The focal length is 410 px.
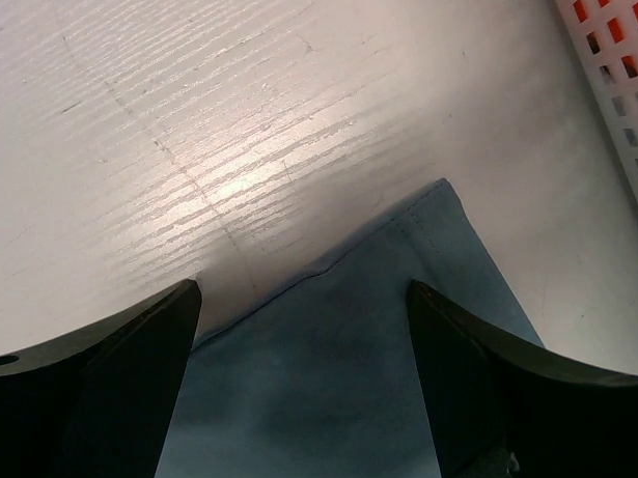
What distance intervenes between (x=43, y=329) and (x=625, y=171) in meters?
0.227

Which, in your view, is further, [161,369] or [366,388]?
[366,388]

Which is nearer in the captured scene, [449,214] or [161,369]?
[161,369]

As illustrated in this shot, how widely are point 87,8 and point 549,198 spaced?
17.9 cm

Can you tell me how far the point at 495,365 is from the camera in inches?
3.04

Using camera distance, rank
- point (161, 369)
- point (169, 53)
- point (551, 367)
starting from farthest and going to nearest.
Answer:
point (169, 53)
point (161, 369)
point (551, 367)

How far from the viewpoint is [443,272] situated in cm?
15.2

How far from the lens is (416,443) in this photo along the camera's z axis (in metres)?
0.159

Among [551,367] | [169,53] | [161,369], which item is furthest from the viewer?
[169,53]

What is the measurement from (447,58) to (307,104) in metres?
0.052

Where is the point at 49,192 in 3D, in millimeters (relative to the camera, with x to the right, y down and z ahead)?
(-99, -17, 147)

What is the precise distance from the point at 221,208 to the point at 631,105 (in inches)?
5.35

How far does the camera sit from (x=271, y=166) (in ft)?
0.484

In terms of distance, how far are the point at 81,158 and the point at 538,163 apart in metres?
0.167

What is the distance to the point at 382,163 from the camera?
14.8 cm

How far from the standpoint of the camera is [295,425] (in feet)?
0.517

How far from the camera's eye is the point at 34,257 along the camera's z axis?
150 millimetres

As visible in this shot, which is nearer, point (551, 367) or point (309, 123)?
point (551, 367)

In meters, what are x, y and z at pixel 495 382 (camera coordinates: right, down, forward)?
(0.034, 0.027, 0.076)

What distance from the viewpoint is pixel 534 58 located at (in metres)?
0.145

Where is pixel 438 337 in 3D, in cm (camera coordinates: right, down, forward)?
(3.3, 2.8, 11.3)

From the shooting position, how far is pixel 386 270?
0.151 m

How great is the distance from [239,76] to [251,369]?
0.108 m
